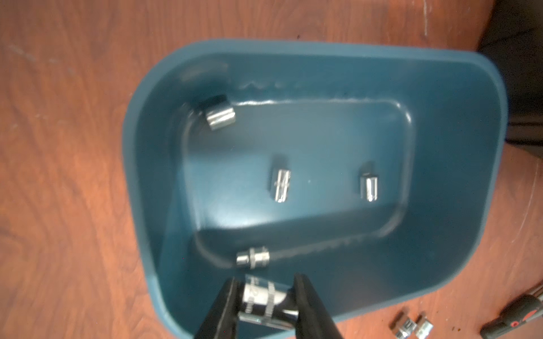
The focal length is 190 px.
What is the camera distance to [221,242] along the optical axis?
0.558 feet

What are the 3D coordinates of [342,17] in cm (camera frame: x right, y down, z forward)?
(6.2, -12.1, 15.9)

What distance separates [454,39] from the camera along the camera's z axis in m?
0.187

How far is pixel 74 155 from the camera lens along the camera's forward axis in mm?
136

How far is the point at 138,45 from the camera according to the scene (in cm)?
13.2

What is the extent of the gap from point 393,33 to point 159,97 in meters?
0.202

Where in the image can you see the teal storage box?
(323, 48)

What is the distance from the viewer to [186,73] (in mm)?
93

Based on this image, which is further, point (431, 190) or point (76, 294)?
point (431, 190)

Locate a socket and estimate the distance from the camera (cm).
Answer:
(262,299), 8.2 cm

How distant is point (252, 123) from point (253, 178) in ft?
0.145

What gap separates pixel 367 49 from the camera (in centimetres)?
10.2

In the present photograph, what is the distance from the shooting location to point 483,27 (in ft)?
0.627

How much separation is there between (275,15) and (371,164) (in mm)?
152

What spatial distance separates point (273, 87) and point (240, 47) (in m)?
0.055

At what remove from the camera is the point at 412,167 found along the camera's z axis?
19.7cm

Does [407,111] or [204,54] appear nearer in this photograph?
[204,54]

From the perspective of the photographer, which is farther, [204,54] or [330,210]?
[330,210]

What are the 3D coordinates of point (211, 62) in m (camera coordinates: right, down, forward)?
(-0.027, -0.050, 0.093)
